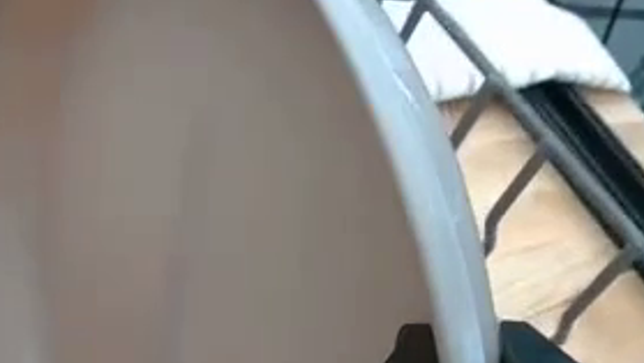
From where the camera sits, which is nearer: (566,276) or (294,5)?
(294,5)

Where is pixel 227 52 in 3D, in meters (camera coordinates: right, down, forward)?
(-0.017, -0.024, 0.147)

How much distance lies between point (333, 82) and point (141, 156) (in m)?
0.062

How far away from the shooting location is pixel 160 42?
6.37 inches

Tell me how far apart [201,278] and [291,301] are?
0.092 ft

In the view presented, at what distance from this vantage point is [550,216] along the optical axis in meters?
0.524

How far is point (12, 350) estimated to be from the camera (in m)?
0.201

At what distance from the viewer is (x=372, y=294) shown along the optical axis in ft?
0.401

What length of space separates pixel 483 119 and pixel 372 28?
0.488 metres

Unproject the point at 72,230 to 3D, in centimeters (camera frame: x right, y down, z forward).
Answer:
(-6.1, 1.2, 19.1)

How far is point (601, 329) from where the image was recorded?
1.528 feet

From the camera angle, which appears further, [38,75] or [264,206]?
[38,75]

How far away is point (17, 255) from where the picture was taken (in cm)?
20.3

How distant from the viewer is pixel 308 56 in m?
0.130

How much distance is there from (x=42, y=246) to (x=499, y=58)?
0.451 metres

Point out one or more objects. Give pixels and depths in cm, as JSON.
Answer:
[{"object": "light grey plate", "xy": [211, 181], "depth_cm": 15.4}]

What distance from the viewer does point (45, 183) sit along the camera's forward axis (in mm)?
197

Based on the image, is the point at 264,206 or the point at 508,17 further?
the point at 508,17
